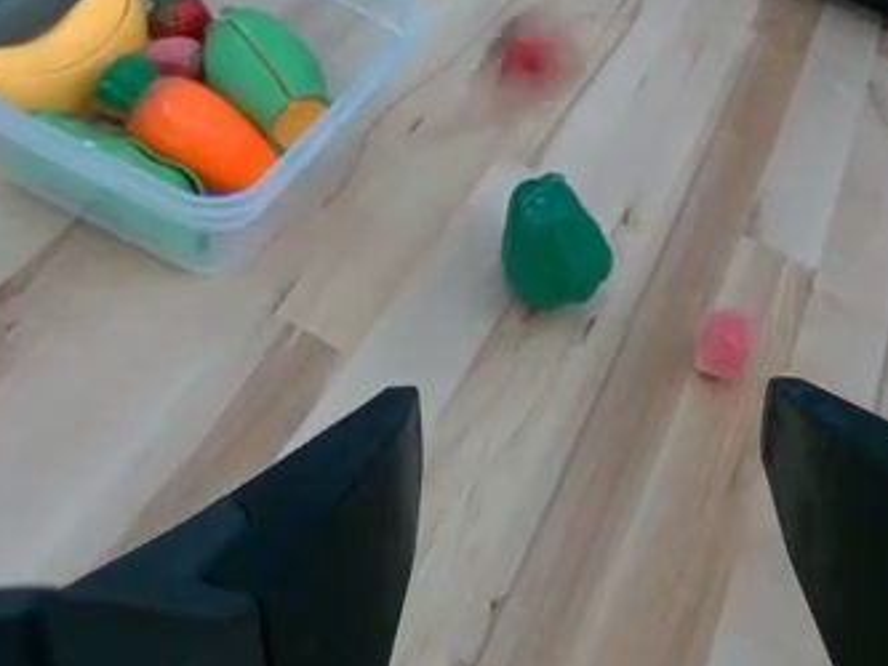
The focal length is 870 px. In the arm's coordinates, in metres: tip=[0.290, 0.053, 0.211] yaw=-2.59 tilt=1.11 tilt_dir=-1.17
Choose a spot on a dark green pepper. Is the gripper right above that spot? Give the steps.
Dark green pepper: at (558, 257)
Where the gripper would land: below the picture
Offset right in the picture ≈ 0.057 m
Offset up in the picture ≈ 0.192 m
Picture right, in the arm's axes = (cos(yaw), sin(yaw)) = (cos(-2.59), sin(-2.59)) = (-0.852, -0.524)
Picture up, in the arm's axes = (-sin(yaw), cos(yaw)) = (0.524, -0.852)
Move = offset right × picture right + offset up × picture up = 0.057 × (-0.852, -0.524) + 0.192 × (0.524, -0.852) = (0.052, -0.193) m
Goal = tip + move = (0.290, 0.053) + (0.052, -0.193) = (0.342, -0.140) m
Length of the move = √(0.052² + (-0.193)²) = 0.200 m
Lined up (within 0.02 m)? 0.200 ≥ 0.02, so no
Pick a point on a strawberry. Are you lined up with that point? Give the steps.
Strawberry: at (177, 19)
Where the gripper would land: below the picture
Offset right in the picture ≈ -0.128 m
Offset up in the picture ≈ 0.311 m
Picture right, in the arm's axes = (cos(yaw), sin(yaw)) = (cos(-2.59), sin(-2.59)) = (-0.852, -0.524)
Picture up, in the arm's axes = (-sin(yaw), cos(yaw)) = (0.524, -0.852)
Move = offset right × picture right + offset up × picture up = -0.128 × (-0.852, -0.524) + 0.311 × (0.524, -0.852) = (0.272, -0.198) m
Goal = tip + move = (0.290, 0.053) + (0.272, -0.198) = (0.562, -0.145) m
Length of the move = √(0.272² + (-0.198)²) = 0.336 m
Lined up (within 0.02 m)? 0.336 ≥ 0.02, so no
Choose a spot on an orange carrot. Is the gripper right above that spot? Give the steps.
Orange carrot: at (190, 126)
Where the gripper would land: below the picture
Offset right in the picture ≈ -0.103 m
Offset up in the picture ≈ 0.232 m
Picture right, in the arm's axes = (cos(yaw), sin(yaw)) = (cos(-2.59), sin(-2.59)) = (-0.852, -0.524)
Picture up, in the arm's axes = (-sin(yaw), cos(yaw)) = (0.524, -0.852)
Move = offset right × picture right + offset up × picture up = -0.103 × (-0.852, -0.524) + 0.232 × (0.524, -0.852) = (0.209, -0.144) m
Goal = tip + move = (0.290, 0.053) + (0.209, -0.144) = (0.499, -0.091) m
Length of the move = √(0.209² + (-0.144)²) = 0.254 m
Lined up (within 0.02 m)? 0.254 ≥ 0.02, so no
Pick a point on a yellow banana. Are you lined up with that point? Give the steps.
Yellow banana: at (41, 73)
Where the gripper would land: below the picture
Offset right in the picture ≈ -0.168 m
Offset up in the picture ≈ 0.248 m
Picture right, in the arm's axes = (cos(yaw), sin(yaw)) = (cos(-2.59), sin(-2.59)) = (-0.852, -0.524)
Picture up, in the arm's axes = (-sin(yaw), cos(yaw)) = (0.524, -0.852)
Move = offset right × picture right + offset up × picture up = -0.168 × (-0.852, -0.524) + 0.248 × (0.524, -0.852) = (0.273, -0.123) m
Goal = tip + move = (0.290, 0.053) + (0.273, -0.123) = (0.563, -0.070) m
Length of the move = √(0.273² + (-0.123)²) = 0.299 m
Lined up (within 0.02 m)? 0.299 ≥ 0.02, so no
